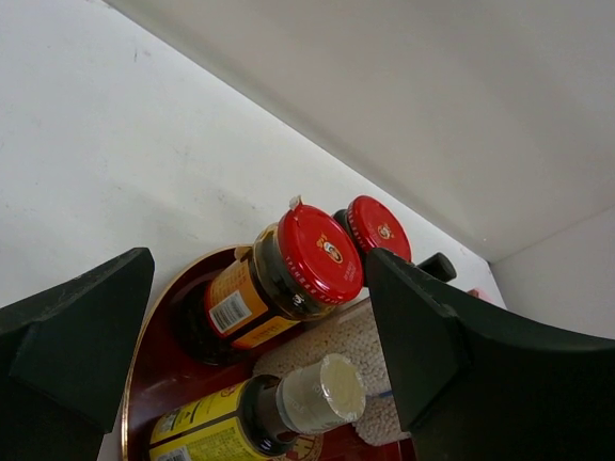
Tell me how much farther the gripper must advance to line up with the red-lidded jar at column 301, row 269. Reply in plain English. Counting only the direction the gripper points, the red-lidded jar at column 301, row 269 is ahead of the jaw tips by 1.5 in.
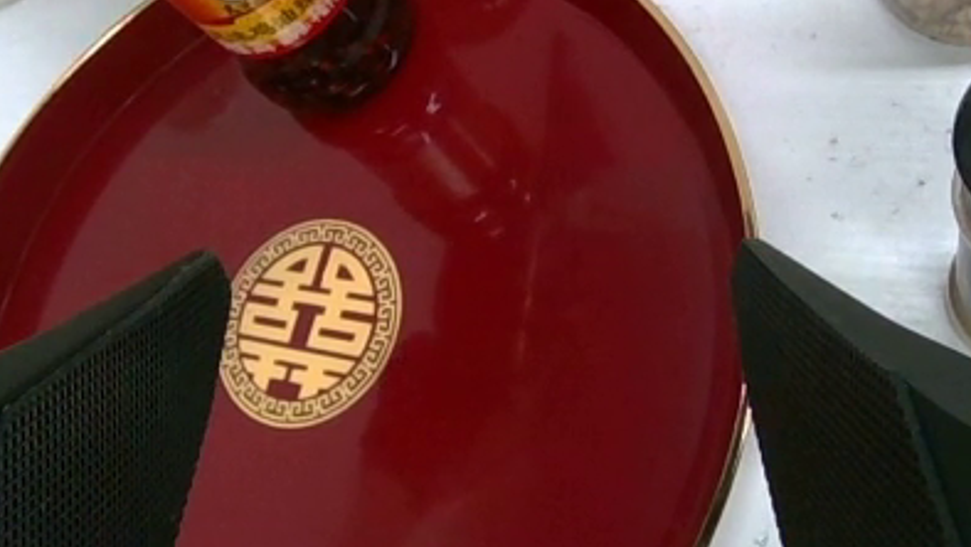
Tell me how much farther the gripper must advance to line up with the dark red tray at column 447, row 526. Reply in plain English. Counting only the direction the gripper points, the dark red tray at column 447, row 526 is ahead of the jaw tips by 0.5 in.
